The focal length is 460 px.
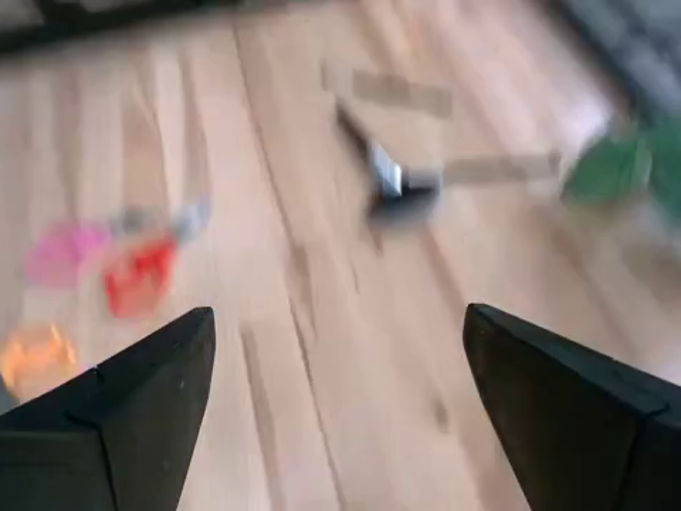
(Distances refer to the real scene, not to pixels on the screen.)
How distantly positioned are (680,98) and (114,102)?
0.569m

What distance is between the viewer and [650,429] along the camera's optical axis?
6.4 cm

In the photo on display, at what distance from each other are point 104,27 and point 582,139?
0.541 metres

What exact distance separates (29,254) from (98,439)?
1.383ft

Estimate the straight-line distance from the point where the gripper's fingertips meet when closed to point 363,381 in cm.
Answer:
24.0

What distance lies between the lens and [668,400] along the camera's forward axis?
0.068 m

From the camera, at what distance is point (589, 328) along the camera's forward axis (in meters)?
0.353

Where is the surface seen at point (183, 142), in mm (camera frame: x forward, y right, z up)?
(456, -159, 114)

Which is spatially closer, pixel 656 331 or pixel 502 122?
pixel 656 331

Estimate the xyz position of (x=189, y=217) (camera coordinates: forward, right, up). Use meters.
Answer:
(0.410, -0.137, 0.034)

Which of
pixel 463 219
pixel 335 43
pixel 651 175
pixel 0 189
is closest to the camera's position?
pixel 651 175

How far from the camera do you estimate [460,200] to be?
41.2 centimetres

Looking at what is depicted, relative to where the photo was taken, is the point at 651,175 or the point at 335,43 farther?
the point at 335,43

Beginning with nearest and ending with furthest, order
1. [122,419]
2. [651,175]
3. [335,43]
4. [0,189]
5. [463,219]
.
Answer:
[122,419]
[651,175]
[463,219]
[0,189]
[335,43]

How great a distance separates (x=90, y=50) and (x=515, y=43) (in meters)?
0.494

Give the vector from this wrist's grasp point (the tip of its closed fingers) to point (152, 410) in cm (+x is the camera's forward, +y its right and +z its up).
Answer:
(-3.9, -3.2, -0.7)

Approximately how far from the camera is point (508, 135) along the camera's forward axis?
447 mm

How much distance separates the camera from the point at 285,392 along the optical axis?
0.334 metres

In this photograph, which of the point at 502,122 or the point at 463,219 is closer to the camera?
the point at 463,219

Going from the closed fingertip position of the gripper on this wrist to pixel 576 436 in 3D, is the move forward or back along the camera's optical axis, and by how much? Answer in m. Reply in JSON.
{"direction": "back", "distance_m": 0.032}

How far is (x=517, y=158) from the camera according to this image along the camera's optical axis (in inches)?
17.06

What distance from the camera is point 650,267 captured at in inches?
14.78

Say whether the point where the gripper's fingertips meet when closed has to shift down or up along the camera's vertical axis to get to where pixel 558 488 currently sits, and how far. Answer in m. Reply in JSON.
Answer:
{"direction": "down", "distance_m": 0.023}

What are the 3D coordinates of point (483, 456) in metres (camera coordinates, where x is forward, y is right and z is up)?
(0.311, 0.093, -0.132)

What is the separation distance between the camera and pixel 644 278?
1.217ft

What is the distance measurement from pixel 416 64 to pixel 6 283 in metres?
0.453

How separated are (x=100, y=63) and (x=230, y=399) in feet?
1.426
